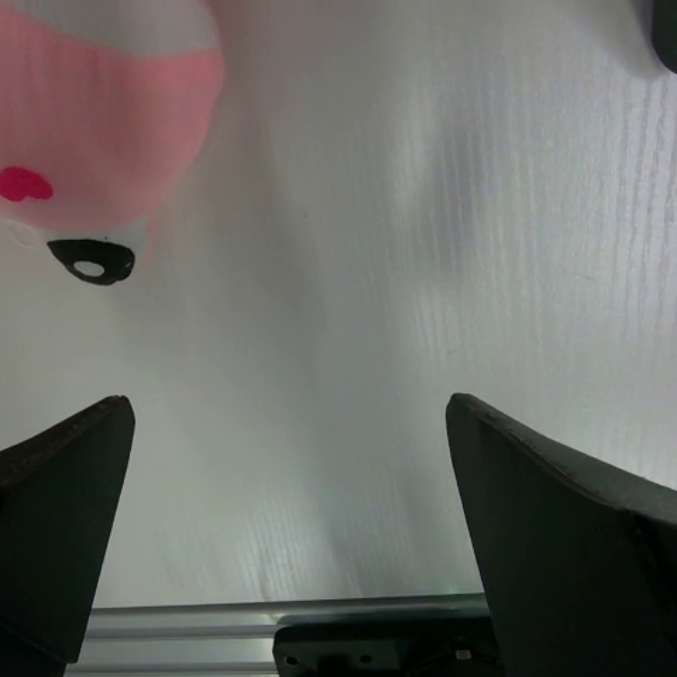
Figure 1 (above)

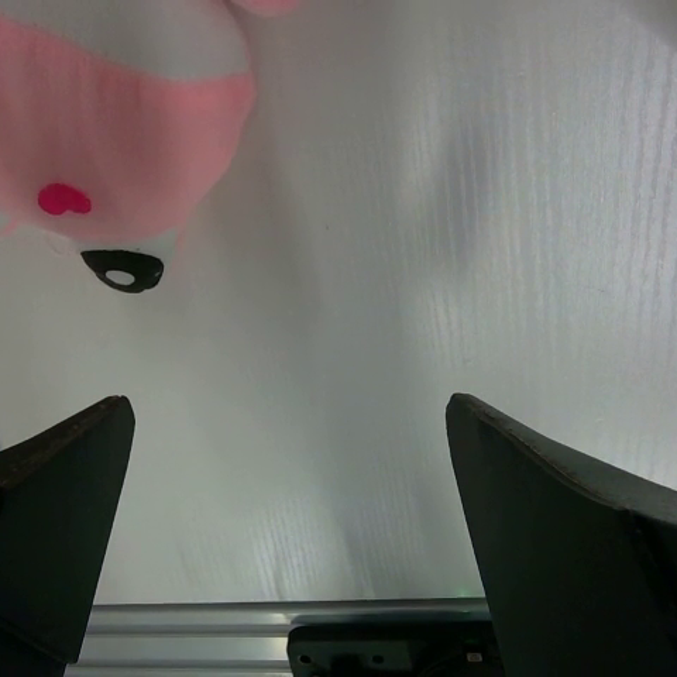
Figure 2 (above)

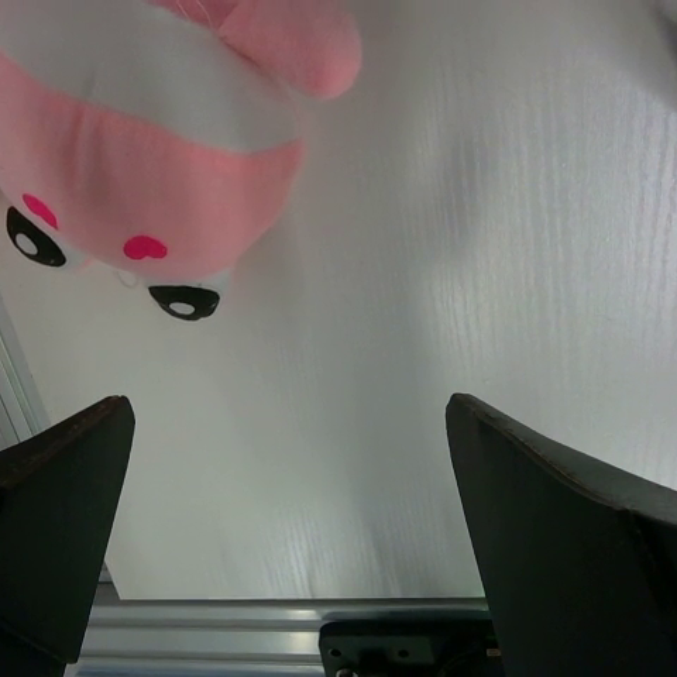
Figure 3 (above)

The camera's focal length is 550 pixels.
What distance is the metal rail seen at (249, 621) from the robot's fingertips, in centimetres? 25.2cm
